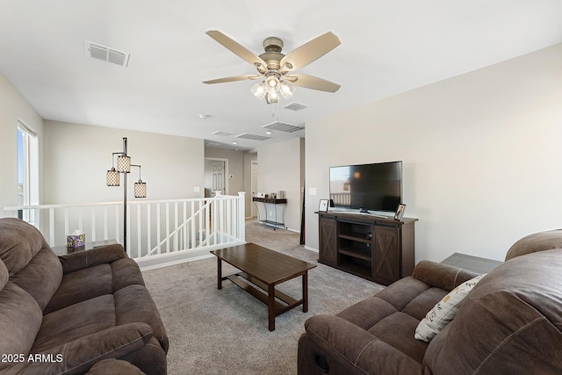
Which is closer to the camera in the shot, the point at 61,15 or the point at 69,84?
the point at 61,15

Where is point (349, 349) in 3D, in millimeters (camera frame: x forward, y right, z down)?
(1024, 298, 703)

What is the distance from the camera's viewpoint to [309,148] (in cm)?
455

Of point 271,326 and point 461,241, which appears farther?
point 461,241

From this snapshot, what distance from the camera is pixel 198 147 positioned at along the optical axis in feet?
20.5

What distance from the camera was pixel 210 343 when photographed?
74.7 inches

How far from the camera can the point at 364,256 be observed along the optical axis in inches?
127

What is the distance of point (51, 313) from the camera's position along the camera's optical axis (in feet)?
4.87

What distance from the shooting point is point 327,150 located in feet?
13.9

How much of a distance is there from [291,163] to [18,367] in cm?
580

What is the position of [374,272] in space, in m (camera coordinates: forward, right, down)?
(3.05, 1.21, 1.10)

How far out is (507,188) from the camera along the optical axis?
2.46m

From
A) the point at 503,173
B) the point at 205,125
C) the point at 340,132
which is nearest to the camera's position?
the point at 503,173

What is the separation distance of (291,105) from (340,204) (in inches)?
67.9

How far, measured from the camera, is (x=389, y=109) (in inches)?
132

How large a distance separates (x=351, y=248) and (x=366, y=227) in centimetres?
39

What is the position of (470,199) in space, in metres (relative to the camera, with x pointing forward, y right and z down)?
(2.71, 2.16, 0.14)

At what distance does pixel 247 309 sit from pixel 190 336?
1.94ft

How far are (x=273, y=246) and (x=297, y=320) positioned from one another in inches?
105

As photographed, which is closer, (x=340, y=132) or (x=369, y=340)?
(x=369, y=340)

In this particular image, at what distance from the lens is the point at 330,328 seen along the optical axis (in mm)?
1133

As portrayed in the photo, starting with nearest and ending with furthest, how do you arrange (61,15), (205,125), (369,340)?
(369,340)
(61,15)
(205,125)

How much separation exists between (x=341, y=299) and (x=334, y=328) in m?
1.65
